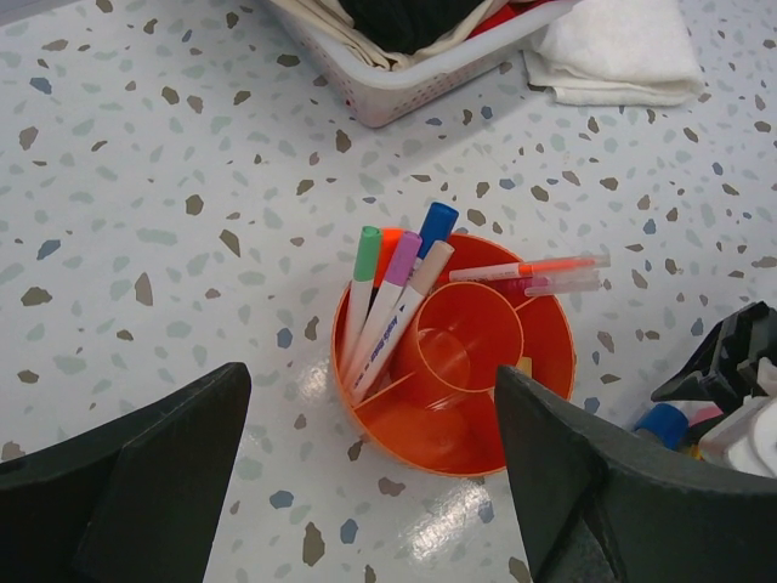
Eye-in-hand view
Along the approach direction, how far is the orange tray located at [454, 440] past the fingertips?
0.066 m or so.
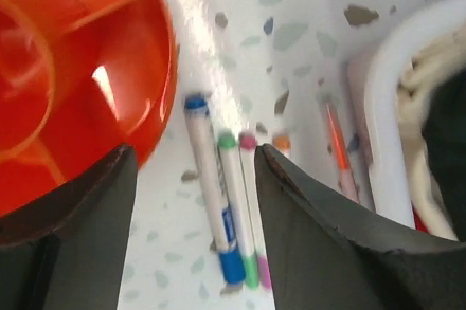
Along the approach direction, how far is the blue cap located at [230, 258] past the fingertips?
0.022 m or so.
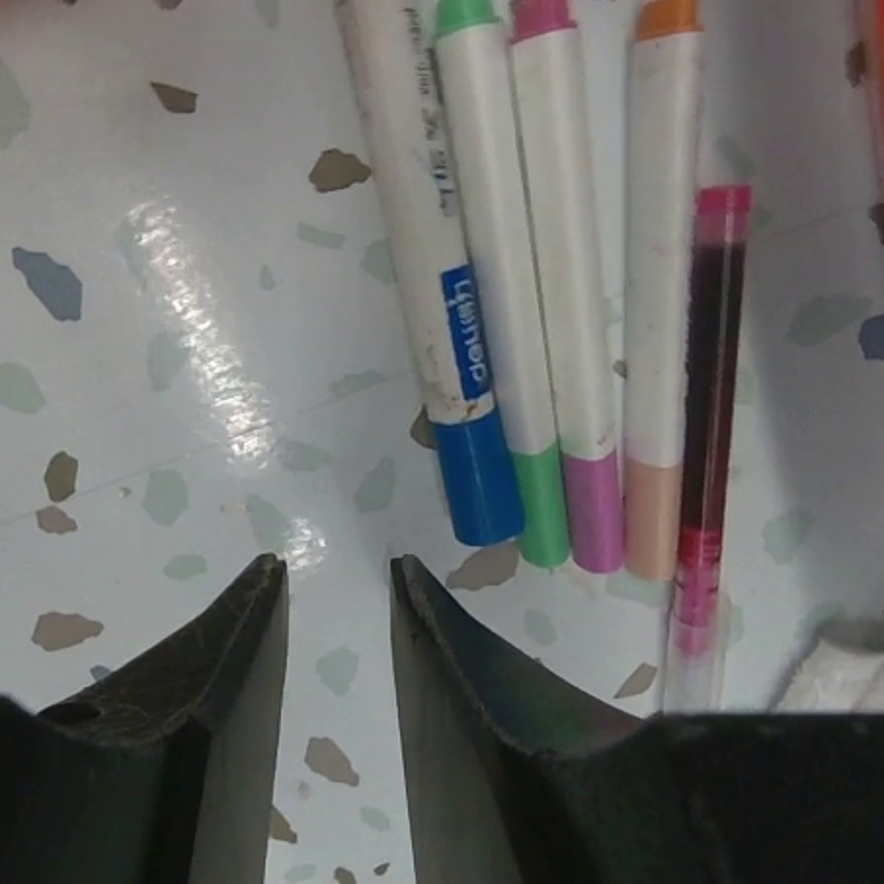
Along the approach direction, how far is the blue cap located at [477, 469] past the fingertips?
0.030 m or so.
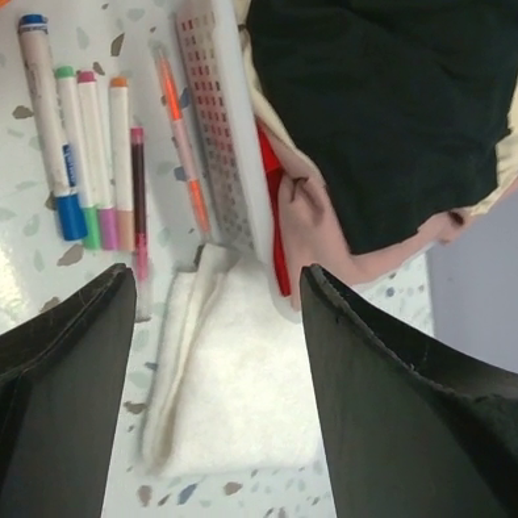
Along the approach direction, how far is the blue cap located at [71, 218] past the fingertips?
0.132 m or so.
